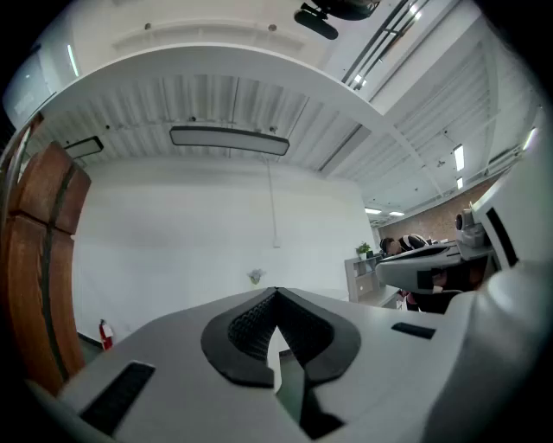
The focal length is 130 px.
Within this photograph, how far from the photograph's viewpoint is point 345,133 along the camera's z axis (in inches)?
59.73

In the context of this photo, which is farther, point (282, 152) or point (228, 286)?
point (282, 152)

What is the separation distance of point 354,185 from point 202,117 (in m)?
3.007

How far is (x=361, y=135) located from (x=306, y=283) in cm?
206.8

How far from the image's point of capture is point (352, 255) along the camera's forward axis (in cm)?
185.7

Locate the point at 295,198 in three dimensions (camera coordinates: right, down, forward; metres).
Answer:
(0.264, -0.334, 1.883)

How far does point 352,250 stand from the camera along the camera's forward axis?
6.215 feet

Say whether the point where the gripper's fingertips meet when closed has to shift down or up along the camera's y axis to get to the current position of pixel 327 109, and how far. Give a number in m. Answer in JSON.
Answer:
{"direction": "up", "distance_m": 1.371}

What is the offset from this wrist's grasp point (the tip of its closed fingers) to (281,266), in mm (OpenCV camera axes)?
(40, 473, 1340)

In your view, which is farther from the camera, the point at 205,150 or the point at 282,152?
the point at 205,150

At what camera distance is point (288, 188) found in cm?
192.0

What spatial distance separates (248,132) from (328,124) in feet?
3.475

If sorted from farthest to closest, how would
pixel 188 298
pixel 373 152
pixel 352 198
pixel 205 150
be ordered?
pixel 352 198 > pixel 373 152 > pixel 205 150 > pixel 188 298

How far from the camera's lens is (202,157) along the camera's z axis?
1.642m

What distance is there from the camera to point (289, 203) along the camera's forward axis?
71.70 inches

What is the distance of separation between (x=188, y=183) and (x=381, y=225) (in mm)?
8468

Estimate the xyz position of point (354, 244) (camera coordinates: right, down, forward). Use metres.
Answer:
(1.288, 0.385, 1.959)

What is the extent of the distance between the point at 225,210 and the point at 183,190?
24.06 inches

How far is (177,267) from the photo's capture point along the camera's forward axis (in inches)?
43.01

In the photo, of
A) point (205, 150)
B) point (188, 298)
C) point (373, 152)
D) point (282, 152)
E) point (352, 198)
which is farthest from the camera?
point (352, 198)

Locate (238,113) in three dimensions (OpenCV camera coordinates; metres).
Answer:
(-0.428, -1.208, 1.186)

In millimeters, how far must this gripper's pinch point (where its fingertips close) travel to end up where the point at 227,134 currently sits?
1386

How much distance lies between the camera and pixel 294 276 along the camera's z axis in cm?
145.6

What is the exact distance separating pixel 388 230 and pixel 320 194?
22.740 feet

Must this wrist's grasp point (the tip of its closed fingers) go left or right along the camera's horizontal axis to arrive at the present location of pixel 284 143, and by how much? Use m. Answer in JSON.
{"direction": "right", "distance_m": 0.072}

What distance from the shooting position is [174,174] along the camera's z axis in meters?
1.414

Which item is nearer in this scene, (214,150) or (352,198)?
(214,150)
